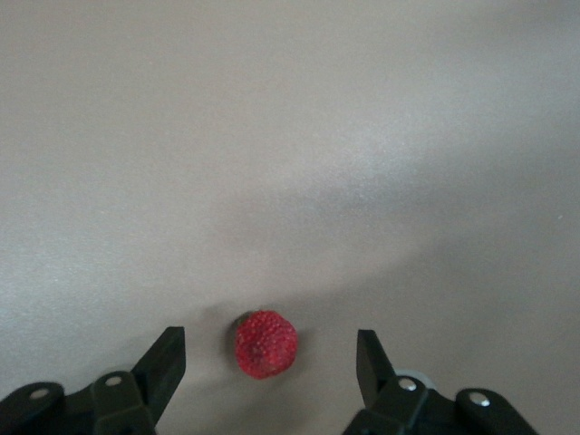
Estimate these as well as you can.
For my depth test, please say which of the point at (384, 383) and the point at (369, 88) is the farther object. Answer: The point at (369, 88).
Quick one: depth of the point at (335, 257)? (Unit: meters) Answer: 0.196 m.
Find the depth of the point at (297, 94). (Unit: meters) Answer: 0.198 m.
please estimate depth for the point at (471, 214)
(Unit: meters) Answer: 0.213 m.
